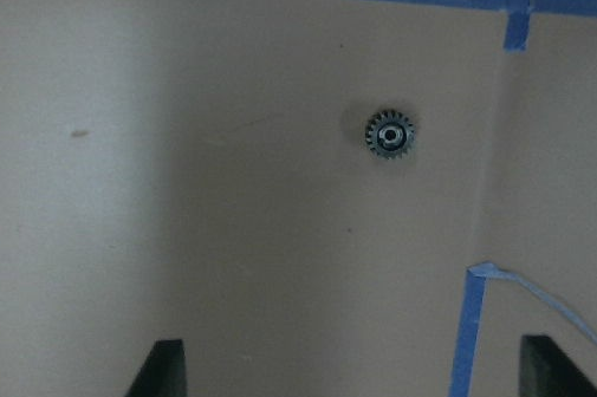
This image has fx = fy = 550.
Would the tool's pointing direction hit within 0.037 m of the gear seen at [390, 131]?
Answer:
no
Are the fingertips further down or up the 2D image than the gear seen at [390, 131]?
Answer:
down
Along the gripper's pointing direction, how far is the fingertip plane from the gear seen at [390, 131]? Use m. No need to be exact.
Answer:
0.09 m
